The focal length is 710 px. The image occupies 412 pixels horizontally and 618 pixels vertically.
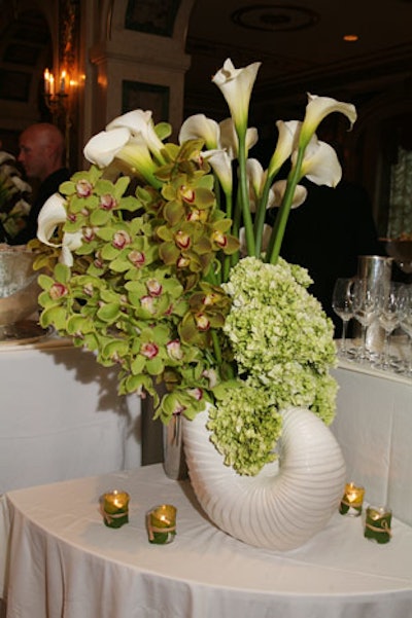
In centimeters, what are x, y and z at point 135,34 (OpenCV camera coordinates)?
(-53, -206, 530)

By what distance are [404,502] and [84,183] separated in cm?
85

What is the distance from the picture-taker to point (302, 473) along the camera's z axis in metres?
1.09

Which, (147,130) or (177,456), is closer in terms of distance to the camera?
(147,130)

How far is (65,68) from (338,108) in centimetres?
534

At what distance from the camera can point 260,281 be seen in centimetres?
112

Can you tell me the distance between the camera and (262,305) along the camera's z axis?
1109 millimetres

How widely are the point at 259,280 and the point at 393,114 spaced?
10525mm

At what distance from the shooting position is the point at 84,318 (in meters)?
1.18

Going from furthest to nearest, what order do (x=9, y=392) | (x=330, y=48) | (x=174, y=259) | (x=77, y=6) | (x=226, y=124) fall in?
(x=330, y=48) → (x=77, y=6) → (x=9, y=392) → (x=226, y=124) → (x=174, y=259)

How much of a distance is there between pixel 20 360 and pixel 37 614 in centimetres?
62

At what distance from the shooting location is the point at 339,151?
11133 millimetres

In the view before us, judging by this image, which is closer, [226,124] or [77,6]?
[226,124]

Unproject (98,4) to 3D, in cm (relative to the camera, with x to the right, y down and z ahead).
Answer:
(-83, -235, 546)

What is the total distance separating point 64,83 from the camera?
6008 millimetres

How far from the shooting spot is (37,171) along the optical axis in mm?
3779

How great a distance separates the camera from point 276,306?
3.65 ft

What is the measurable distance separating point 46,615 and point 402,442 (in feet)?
2.40

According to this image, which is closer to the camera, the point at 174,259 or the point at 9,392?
the point at 174,259

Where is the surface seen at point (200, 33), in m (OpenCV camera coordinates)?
(-0.07, -3.44, 8.82)

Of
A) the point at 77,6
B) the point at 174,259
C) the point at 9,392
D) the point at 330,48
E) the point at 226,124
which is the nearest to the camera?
the point at 174,259

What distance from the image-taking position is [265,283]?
1114 mm

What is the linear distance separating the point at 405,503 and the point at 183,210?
2.41ft
